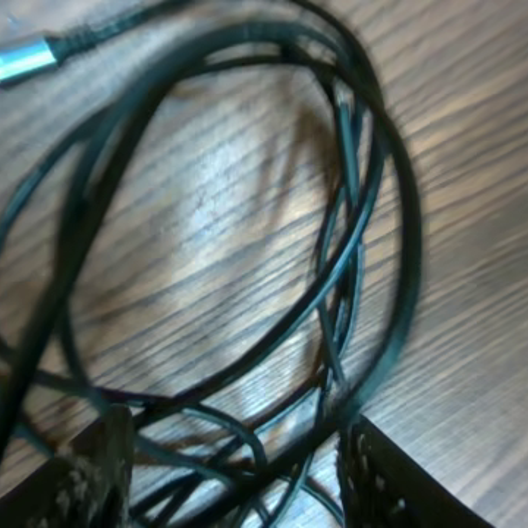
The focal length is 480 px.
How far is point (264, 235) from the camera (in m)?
0.191
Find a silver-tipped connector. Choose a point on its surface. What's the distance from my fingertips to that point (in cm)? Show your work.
Where the fingertips would meet: pixel (238, 433), depth ≈ 9.5 cm
Silver-tipped connector: pixel (22, 59), depth ≈ 16.0 cm
Forward = object depth − fingertip depth = 16.0 − 9.5 = 6.5 cm
Right of the fingertips ≈ -7.4 cm
Down from the fingertips ≈ -10.3 cm
Distance = √(forward² + right² + down²) = √(6.5² + (-7.4)² + (-10.3)²) = 14.3 cm
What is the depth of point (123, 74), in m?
0.170
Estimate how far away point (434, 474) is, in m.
0.228
